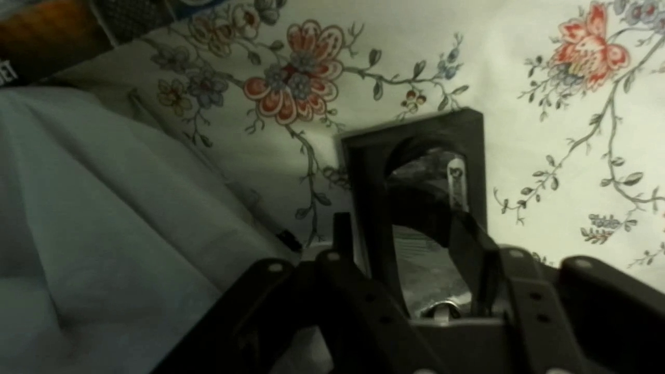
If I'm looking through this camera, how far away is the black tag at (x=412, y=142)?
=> 14.6 centimetres, roughly.
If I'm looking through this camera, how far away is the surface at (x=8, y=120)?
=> 9.6 centimetres, roughly.
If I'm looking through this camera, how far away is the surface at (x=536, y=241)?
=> 18.7 centimetres, roughly.
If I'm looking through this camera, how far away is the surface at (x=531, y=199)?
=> 17.7 centimetres, roughly.
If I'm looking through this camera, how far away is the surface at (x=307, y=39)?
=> 13.1 centimetres, roughly.
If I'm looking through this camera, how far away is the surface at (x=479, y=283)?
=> 13.9 centimetres, roughly.
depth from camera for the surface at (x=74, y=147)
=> That's 10.0 centimetres.
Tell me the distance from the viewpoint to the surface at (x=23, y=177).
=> Somewhere near 9.7 centimetres.
